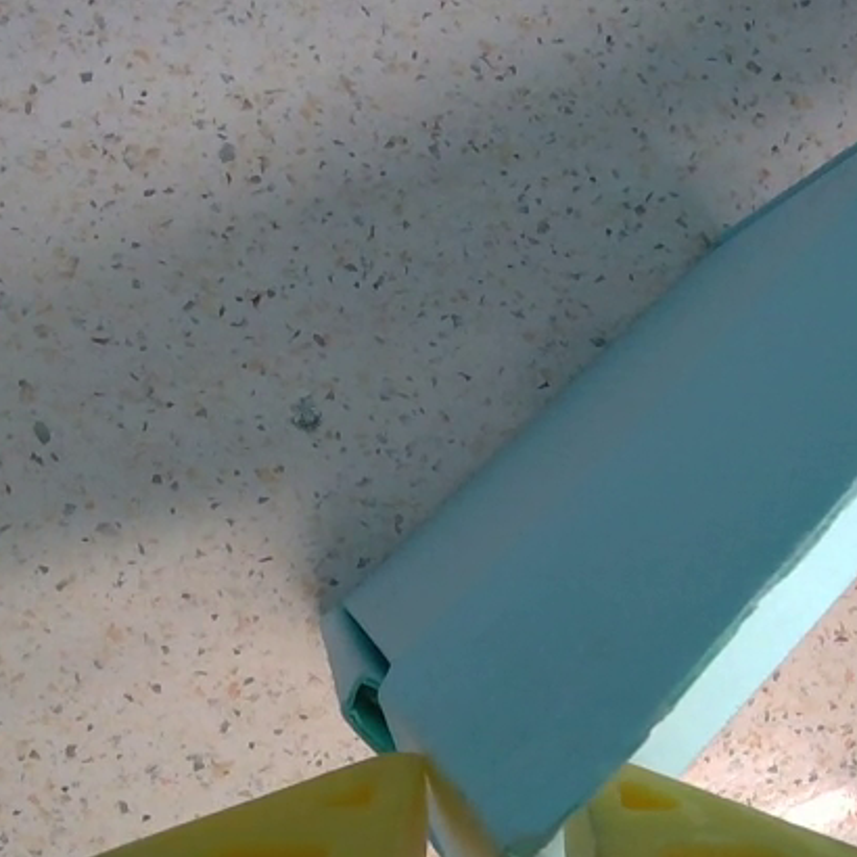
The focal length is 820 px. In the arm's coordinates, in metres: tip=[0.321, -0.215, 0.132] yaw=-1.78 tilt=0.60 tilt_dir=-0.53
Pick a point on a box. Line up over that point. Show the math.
Box: pixel (738, 477)
Where the gripper would land: (498, 795)
Error right in the picture ≈ 0.027 m
Error up in the picture ≈ 0.036 m
Picture right, in the arm's axes = (cos(yaw), sin(yaw)) = (cos(-1.78), sin(-1.78)) = (-0.208, -0.978)
Picture up, in the arm's axes = (-sin(yaw), cos(yaw)) = (0.978, -0.208)
Move = error right × picture right + error up × picture up = 0.027 × (-0.208, -0.978) + 0.036 × (0.978, -0.208) = (0.030, -0.034) m
Goal = tip + move = (0.321, -0.215) + (0.030, -0.034) = (0.351, -0.249) m
Length of the move = √(0.030² + (-0.034)²) = 0.045 m
Lined up already (within 0.02 m)? 0.045 ≥ 0.02, so no
